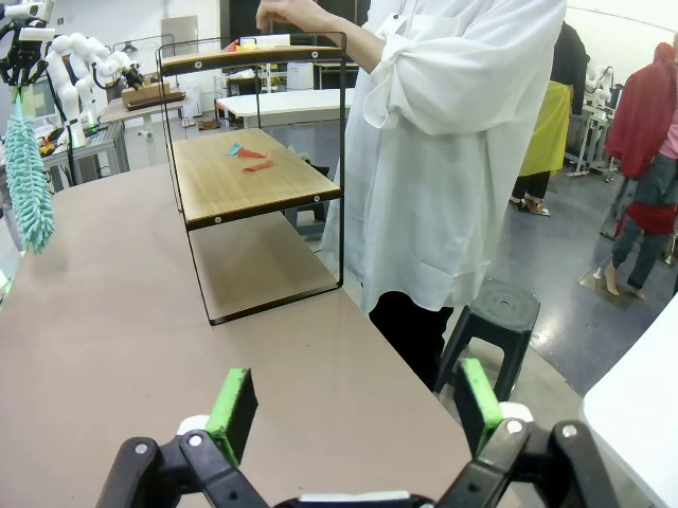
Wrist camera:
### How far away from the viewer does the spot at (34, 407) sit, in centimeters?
35.2

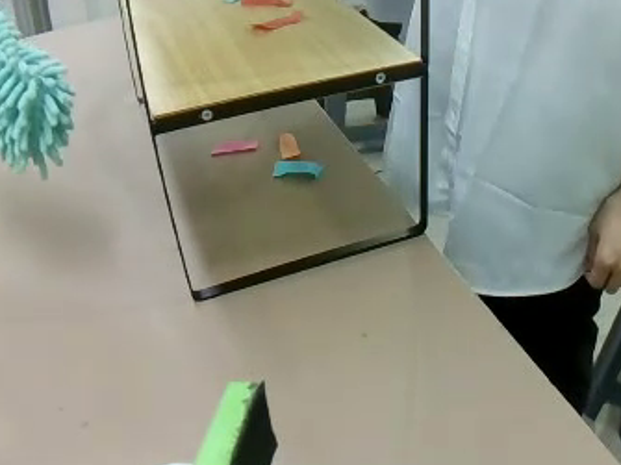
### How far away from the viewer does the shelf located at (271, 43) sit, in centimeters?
53.1

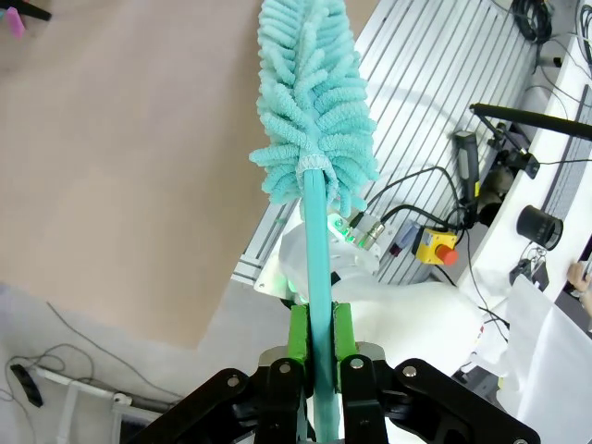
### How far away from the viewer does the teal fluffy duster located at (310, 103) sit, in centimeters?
17.1

